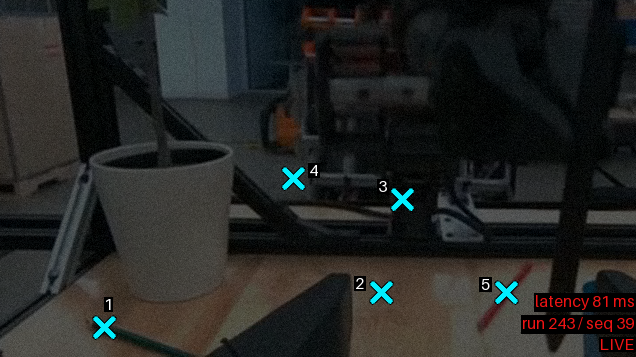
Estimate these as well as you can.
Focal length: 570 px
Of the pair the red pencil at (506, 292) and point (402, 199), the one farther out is point (402, 199).
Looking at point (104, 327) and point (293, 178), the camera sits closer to point (104, 327).
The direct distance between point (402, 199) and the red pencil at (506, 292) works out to 17 centimeters.
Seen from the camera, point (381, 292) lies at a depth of 58 centimeters.
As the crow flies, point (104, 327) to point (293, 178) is 308 centimeters.
